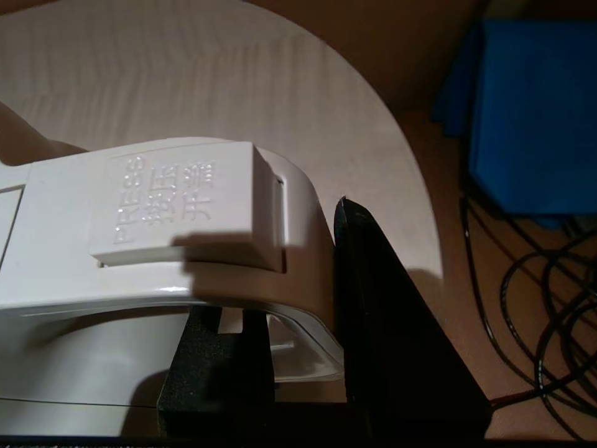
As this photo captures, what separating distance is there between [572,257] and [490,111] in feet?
0.791

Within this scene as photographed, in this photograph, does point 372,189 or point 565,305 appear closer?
point 372,189

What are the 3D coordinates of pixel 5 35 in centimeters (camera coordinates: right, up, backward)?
(-30.0, 19.4, -38.9)

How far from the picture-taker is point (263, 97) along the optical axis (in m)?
0.340

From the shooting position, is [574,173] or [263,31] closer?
[263,31]

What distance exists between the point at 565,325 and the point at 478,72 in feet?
1.123

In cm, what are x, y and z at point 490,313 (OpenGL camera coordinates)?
(25.4, -11.9, -55.3)

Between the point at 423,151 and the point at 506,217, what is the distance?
15.5 centimetres

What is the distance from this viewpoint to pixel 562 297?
1.813 ft

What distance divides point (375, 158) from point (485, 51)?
11.59 inches

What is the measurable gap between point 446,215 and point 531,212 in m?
0.107

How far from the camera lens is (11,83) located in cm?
36.6

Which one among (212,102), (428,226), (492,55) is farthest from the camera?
(492,55)

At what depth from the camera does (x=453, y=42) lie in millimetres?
613

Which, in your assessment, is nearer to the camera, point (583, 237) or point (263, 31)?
point (263, 31)

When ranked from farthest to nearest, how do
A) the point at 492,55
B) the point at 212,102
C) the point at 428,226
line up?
the point at 492,55
the point at 212,102
the point at 428,226

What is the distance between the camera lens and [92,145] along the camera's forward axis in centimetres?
33.2

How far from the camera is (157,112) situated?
0.339 m

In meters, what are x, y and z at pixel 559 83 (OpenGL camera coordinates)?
(0.315, 0.170, -0.511)

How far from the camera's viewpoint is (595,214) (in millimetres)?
538

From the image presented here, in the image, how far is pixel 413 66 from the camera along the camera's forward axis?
2.093 feet

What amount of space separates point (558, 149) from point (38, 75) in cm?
59.1

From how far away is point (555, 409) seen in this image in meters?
0.507
